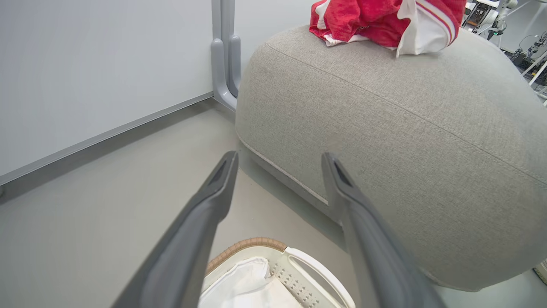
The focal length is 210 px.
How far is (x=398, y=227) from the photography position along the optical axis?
1.040 feet

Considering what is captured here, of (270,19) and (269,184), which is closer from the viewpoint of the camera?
(269,184)

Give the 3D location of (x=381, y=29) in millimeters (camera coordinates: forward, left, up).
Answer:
(334, -177, 193)

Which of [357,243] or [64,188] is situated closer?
[357,243]

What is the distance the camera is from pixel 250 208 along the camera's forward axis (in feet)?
1.592

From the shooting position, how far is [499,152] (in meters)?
0.237

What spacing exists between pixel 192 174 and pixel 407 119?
470 millimetres

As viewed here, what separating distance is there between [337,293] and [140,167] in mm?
506

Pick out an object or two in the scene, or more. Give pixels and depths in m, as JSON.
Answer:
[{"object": "clothes", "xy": [363, 19], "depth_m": 0.325}]

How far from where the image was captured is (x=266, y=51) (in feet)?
1.204

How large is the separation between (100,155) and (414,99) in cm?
68.2

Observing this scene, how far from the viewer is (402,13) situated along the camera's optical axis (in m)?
0.293

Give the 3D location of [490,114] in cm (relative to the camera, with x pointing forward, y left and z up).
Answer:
(26.0, -28.5, 4.3)

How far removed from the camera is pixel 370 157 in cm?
29.6

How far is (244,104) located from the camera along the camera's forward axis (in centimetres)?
41.9

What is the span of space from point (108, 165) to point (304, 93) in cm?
50.6

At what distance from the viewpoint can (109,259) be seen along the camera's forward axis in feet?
1.197

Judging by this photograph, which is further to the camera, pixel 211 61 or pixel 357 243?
pixel 211 61
